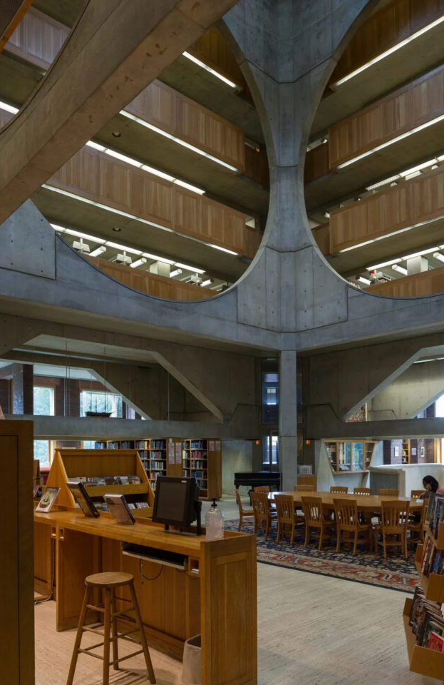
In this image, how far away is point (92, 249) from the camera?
1747 cm

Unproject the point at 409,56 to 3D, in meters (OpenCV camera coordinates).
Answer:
(4.89, -7.45, 14.56)

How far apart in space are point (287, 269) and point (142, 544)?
12211mm

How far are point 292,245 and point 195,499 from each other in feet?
40.3

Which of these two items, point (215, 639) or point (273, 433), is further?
point (273, 433)

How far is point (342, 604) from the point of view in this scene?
19.6 feet

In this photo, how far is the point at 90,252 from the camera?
58.5 feet

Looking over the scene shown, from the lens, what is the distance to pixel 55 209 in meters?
13.8

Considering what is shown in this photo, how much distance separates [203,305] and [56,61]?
1035cm

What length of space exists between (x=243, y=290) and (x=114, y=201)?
13.2 feet

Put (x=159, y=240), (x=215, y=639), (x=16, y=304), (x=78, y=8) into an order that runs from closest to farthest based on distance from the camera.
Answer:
(x=215, y=639)
(x=16, y=304)
(x=78, y=8)
(x=159, y=240)

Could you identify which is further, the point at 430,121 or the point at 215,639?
the point at 430,121

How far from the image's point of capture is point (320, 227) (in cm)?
1685

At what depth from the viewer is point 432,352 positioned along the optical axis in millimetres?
16334

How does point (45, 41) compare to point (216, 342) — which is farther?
point (216, 342)

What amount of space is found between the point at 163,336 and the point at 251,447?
6.12 metres

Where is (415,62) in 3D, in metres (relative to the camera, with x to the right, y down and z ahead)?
(5.12, -7.40, 14.75)

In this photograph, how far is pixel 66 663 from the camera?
14.1 feet

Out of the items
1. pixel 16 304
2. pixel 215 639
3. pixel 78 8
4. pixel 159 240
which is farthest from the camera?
pixel 159 240

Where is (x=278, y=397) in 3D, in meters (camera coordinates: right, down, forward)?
(1.64, 1.60, 16.38)

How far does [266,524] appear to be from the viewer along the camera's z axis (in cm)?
998

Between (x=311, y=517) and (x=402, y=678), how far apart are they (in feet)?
17.5

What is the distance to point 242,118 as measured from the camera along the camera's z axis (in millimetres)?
18024
